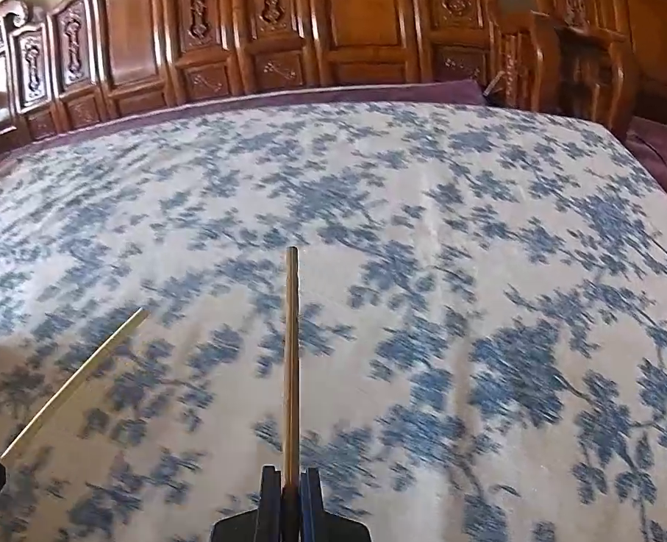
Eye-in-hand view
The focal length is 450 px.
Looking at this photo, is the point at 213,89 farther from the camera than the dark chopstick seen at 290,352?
yes

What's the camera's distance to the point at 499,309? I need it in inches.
9.3

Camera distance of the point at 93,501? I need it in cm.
15.6

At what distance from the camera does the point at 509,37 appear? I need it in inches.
30.2

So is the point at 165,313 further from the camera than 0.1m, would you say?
yes

